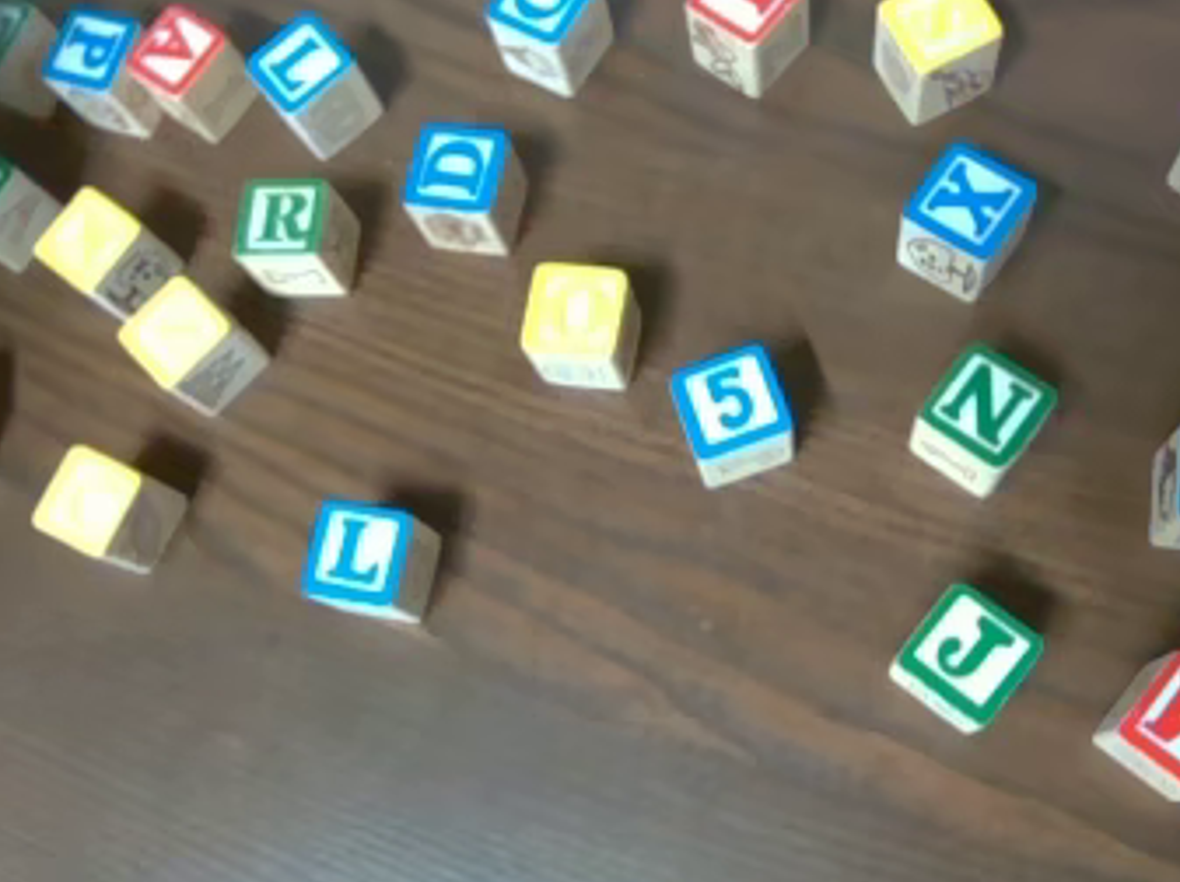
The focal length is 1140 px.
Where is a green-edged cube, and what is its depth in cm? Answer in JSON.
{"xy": [968, 656], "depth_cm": 31.4}
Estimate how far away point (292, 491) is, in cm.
39.0
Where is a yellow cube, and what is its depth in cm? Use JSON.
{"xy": [579, 330], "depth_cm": 35.4}
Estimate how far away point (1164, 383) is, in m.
0.352
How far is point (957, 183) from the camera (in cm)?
34.4
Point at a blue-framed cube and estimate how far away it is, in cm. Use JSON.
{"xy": [968, 215], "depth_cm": 34.1}
